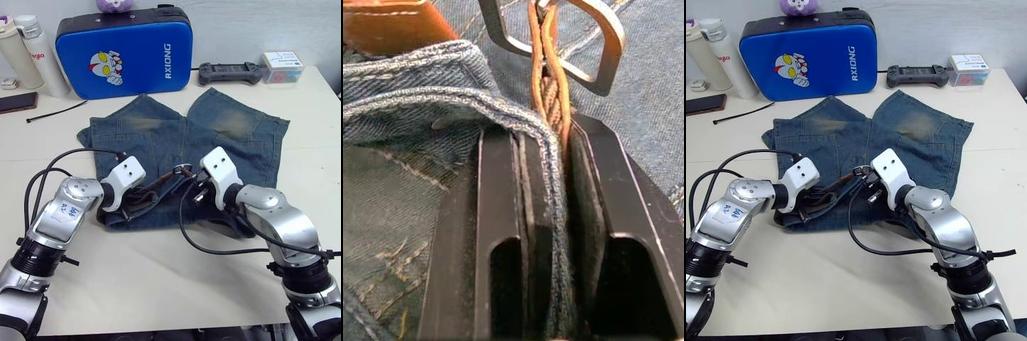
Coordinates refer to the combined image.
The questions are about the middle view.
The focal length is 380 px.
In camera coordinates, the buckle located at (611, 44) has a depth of 3.7 inches.
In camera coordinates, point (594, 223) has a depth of 2.4 inches.
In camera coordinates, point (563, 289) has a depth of 2.6 inches.
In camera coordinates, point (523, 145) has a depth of 2.8 inches.
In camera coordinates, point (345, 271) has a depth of 3.8 inches.
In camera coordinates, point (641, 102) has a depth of 4.5 inches.
